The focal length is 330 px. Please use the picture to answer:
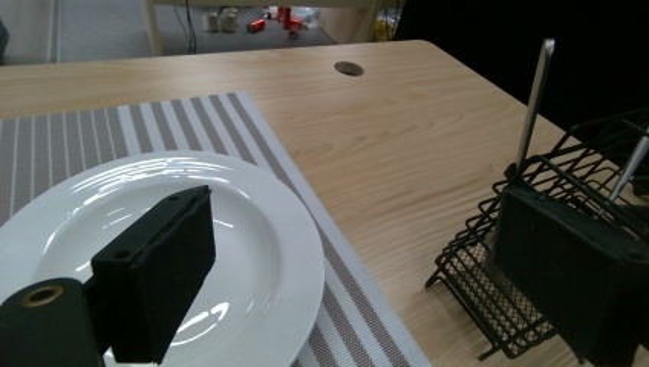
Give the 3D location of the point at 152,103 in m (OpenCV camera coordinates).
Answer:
(-0.202, -0.095, 0.388)

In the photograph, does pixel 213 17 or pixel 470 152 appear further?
pixel 213 17

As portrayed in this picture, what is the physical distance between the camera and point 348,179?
35.1 centimetres

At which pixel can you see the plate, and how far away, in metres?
[253,253], 0.256 metres

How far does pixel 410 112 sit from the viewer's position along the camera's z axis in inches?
18.59

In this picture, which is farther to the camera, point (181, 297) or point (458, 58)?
point (458, 58)

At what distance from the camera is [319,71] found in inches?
20.32

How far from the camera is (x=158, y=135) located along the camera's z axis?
0.350 meters

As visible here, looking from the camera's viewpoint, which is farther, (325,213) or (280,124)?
(280,124)

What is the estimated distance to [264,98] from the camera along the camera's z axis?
0.435m

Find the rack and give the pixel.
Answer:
(515,326)

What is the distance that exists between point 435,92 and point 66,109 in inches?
19.33

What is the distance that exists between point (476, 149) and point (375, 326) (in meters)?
0.292

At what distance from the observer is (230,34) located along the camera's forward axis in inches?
82.73

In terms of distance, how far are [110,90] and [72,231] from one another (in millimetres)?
233

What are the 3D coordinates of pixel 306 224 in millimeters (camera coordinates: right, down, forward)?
(-13, 31, 254)

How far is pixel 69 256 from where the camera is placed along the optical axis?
222mm

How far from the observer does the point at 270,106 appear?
42.4cm

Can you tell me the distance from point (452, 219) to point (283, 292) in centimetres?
19.9
